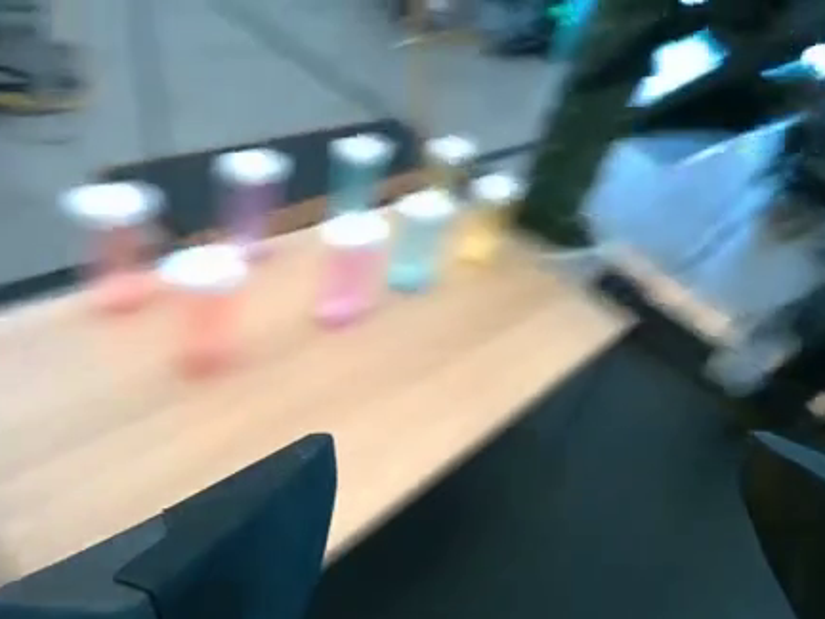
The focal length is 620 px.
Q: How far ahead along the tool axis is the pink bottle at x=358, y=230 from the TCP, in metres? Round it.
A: 0.23 metres
